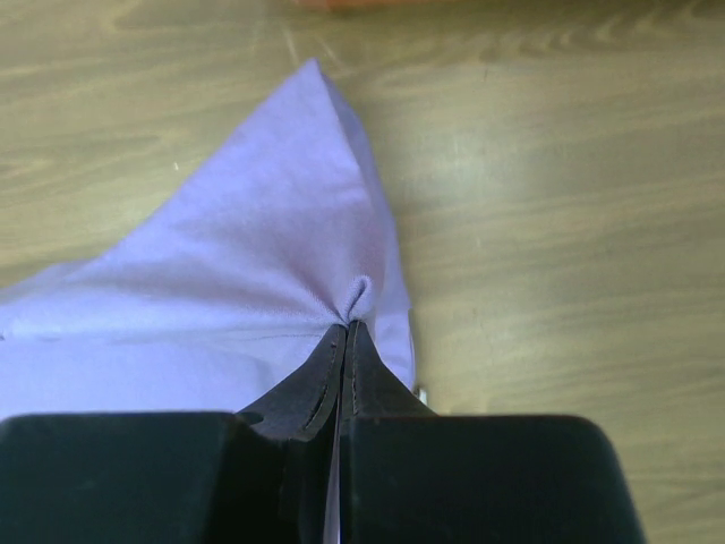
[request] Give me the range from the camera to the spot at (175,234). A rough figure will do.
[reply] about 11 in
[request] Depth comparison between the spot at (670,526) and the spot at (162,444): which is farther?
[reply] the spot at (670,526)
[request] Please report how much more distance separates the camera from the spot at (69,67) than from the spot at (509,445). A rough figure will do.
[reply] about 10 in
